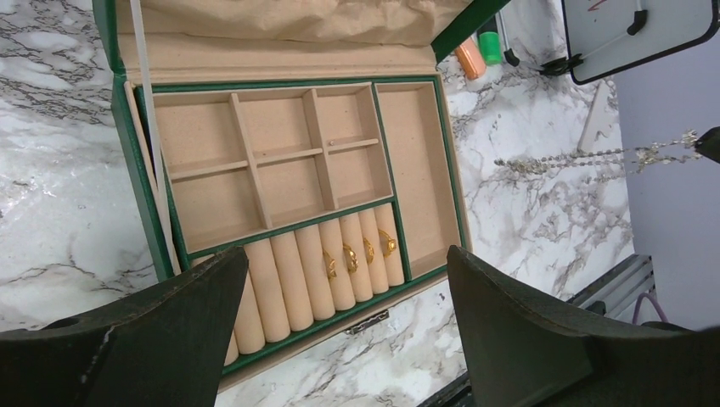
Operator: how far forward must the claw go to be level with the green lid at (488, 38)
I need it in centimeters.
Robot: 33.6 cm more.
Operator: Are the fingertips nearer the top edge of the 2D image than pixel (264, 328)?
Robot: Yes.
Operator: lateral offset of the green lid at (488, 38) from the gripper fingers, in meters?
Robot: That's 0.153 m right.
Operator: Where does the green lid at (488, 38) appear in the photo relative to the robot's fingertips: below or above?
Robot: In the photo, the green lid at (488, 38) is above the robot's fingertips.
